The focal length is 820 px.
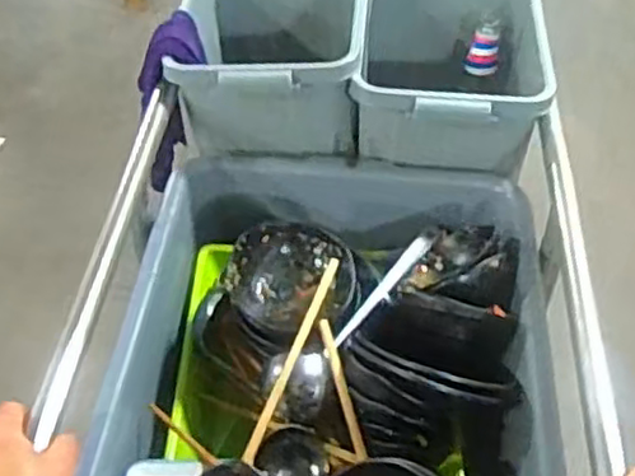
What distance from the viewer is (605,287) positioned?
1848 millimetres

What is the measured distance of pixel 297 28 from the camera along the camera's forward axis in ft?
3.53

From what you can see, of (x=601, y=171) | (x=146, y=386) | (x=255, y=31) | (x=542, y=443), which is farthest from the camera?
(x=601, y=171)

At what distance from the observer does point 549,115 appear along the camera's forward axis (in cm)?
85.6

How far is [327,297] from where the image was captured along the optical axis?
760 millimetres

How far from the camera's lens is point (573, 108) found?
2390 mm

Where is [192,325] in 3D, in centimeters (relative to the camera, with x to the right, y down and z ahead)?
(-12.1, 8.5, 80.5)

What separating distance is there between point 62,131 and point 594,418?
180.7cm

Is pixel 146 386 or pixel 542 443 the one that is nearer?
pixel 542 443

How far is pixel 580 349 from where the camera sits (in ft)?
2.17

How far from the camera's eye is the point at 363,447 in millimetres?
700

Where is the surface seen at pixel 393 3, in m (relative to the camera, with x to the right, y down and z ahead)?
(0.097, -0.299, 1.039)

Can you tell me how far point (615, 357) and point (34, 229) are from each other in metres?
1.42

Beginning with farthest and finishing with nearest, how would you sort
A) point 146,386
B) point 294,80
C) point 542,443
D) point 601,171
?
point 601,171, point 294,80, point 146,386, point 542,443

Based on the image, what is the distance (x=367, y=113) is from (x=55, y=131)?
4.783 ft

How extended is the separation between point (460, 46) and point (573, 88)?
152.1 cm

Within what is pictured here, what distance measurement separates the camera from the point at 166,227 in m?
0.84

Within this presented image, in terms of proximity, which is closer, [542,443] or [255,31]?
[542,443]

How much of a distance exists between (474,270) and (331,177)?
219mm

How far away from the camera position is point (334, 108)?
0.88m

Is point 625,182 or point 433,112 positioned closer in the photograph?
point 433,112

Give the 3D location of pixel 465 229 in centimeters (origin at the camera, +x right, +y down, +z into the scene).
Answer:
(15.5, -0.9, 86.6)

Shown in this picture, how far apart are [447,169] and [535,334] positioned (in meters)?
0.24
